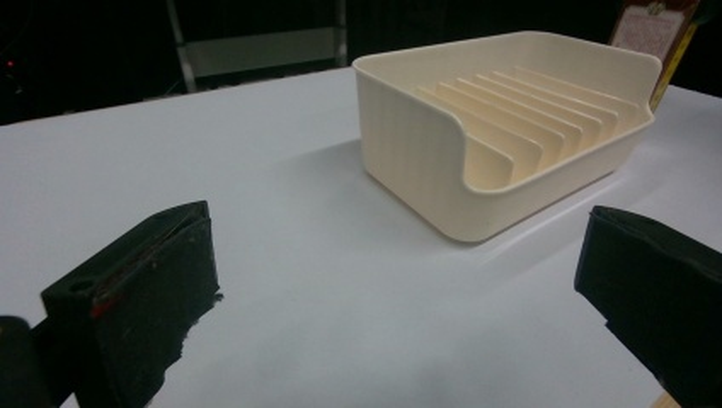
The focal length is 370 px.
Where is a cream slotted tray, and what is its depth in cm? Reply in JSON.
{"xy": [504, 116], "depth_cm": 28.0}
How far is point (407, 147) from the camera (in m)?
0.245
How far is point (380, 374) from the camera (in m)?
0.179
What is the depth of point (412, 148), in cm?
24.1
